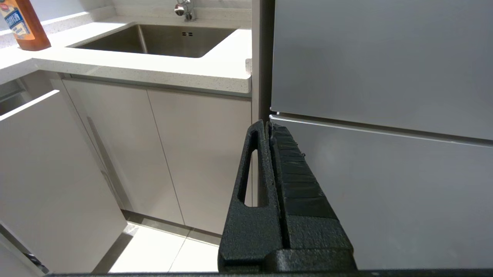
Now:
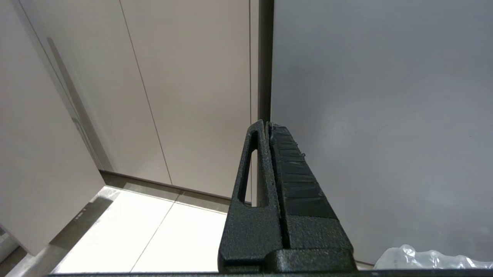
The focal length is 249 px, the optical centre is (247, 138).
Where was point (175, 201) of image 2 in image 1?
[186, 236]
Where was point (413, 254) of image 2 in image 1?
out of view
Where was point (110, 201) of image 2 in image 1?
[130, 236]
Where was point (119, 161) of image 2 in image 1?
[138, 201]
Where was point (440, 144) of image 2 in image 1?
[392, 222]
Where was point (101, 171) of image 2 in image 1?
[122, 210]
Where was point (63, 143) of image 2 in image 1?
[97, 197]
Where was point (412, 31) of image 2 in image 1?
[364, 155]
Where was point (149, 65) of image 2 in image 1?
[169, 142]
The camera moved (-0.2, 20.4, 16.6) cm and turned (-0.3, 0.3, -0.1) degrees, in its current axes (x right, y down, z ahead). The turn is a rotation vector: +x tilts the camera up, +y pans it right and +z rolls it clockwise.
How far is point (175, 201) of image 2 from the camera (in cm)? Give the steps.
In image 1: (186, 236)
Lens distortion: small
With the camera's turn undone = (186, 236) rotated by (0.3, -0.3, 0.1) degrees = (185, 235)
Disparity in y = 235 - 201 = 34 px
Pixels from centre = 235 - 138 = 97 px
Depth = (focal length * move down - pixels from centre * move ahead) / disparity = (249 * 20.4 - 97 * 16.6) / 34 = (5079.6 - 1610.2) / 34 = 3469.4 / 34 = 102.0 cm
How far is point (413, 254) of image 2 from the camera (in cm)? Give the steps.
In image 1: out of view, so can't triangulate
Depth by eye: about 64.0 cm
